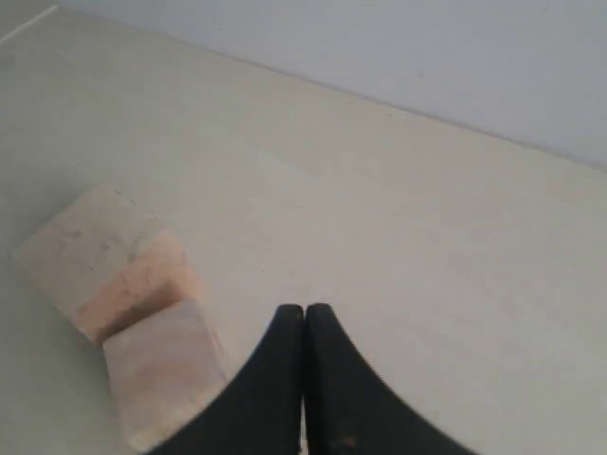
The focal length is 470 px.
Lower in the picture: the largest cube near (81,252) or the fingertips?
the fingertips
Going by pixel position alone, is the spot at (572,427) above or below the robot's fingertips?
below
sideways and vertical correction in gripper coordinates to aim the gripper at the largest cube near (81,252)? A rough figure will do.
14 cm left, 6 cm down
